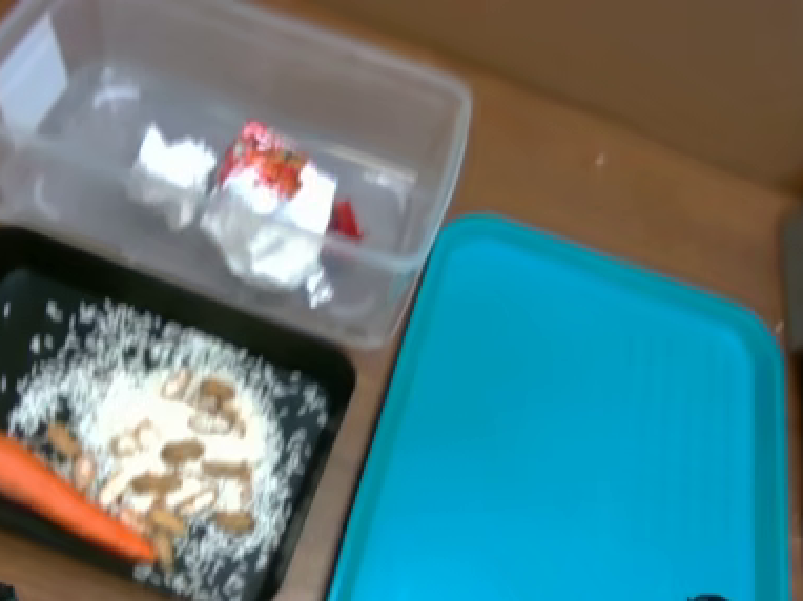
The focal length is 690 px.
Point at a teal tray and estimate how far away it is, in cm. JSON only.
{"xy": [572, 492], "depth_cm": 48.8}
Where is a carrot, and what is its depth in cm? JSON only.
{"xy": [7, 469], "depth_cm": 39.5}
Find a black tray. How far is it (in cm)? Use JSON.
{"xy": [11, 261], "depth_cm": 47.6}
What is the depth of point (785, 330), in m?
0.600
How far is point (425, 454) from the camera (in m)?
0.480
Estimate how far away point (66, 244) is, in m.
0.467
